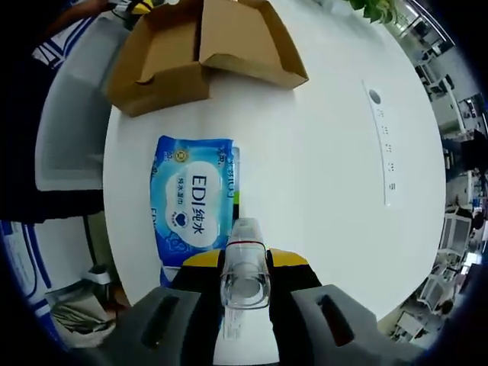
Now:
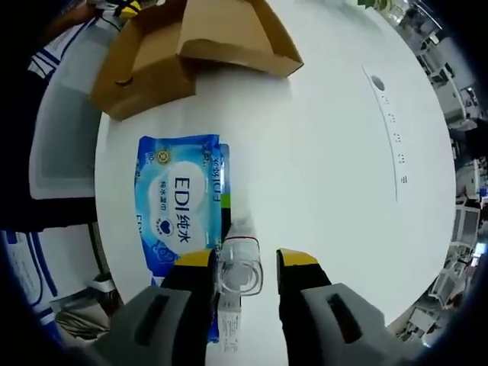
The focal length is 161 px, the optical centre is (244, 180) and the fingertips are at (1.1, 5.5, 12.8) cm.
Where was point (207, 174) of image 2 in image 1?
[222, 174]
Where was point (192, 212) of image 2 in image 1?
[207, 206]
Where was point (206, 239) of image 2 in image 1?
[218, 231]
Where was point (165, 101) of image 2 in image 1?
[180, 102]
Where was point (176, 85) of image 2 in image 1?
[194, 89]
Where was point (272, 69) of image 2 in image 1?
[280, 82]
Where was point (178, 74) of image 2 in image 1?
[198, 80]
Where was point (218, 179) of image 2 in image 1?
[232, 179]
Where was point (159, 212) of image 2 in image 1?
[175, 206]
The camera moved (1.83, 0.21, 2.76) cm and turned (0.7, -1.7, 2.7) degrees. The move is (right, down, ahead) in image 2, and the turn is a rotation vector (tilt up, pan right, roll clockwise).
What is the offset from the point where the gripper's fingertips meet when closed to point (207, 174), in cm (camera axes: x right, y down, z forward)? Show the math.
Same point in image 1: (222, 174)
Lens distortion: small
Corrected for the turn = (222, 174) rotated by (-0.7, 1.7, -2.7) degrees = (227, 177)
Shift in x = 227 - 207 = 20 px
Pixels from centre = 227 - 244 = -17 px
Depth = (focal length * move right - pixels from centre * move ahead) / shift = (161 * 1.83 - (-17) * 2.76) / 20 = (294.63 - (-46.92)) / 20 = 341.55 / 20 = 17.1 cm
Right of the camera = (x - centre x) * depth / focal length = (207 - 244) * 17.1 / 161 = -3.9 cm
Down from the camera = (y - centre y) * depth / focal length = (174 - 180) * 17.1 / 161 = -0.6 cm
From the fingertips = (right, down, depth) - fingertips = (-3.9, -0.6, 17.1) - (1.1, 5.5, 12.8) = (-5.0, -6.1, 4.3) cm
Between the fingers? no
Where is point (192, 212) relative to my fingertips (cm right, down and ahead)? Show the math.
Same point in image 1: (207, 206)
Lens distortion: too large to triangulate
Depth ~ 16.6 cm
Right of the camera ~ -5.7 cm
Down from the camera ~ 3.5 cm
From the fingertips = (right, down, depth) - fingertips = (-5.7, 3.5, 16.6) - (1.1, 5.5, 12.8) = (-6.8, -2.0, 3.8) cm
Between the fingers? no
